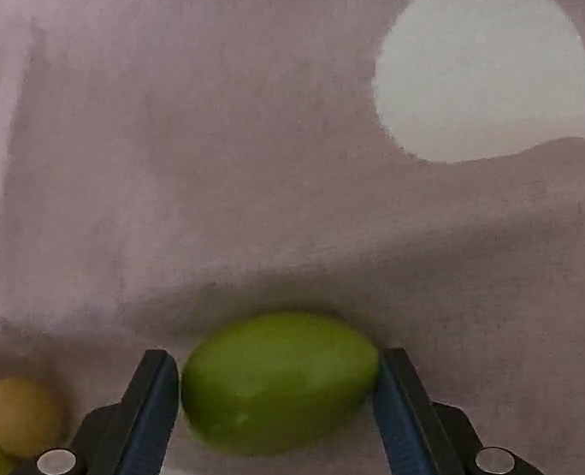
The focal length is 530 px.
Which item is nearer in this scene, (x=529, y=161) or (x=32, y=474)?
(x=32, y=474)

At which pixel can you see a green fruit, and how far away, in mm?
(280, 382), 104 mm

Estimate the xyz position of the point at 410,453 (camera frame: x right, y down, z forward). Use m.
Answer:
(0.021, 0.038, 0.087)

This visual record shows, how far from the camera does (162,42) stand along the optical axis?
0.15m

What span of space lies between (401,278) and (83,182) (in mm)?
88

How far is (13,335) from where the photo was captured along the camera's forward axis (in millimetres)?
135

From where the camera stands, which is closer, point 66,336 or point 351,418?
point 351,418

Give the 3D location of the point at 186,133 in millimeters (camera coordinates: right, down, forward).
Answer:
(-29, -29, 141)

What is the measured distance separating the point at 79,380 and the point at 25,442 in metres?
0.03

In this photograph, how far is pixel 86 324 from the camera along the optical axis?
0.13m

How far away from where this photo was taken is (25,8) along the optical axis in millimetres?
145

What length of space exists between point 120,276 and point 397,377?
2.82 inches

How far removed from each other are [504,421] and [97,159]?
12.4cm

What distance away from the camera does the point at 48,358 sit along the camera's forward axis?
143 mm

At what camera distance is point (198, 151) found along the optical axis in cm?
13.8

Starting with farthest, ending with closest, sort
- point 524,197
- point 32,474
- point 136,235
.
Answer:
point 136,235, point 524,197, point 32,474

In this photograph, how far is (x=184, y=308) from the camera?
12.6cm

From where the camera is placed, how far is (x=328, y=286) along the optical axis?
11.8 cm
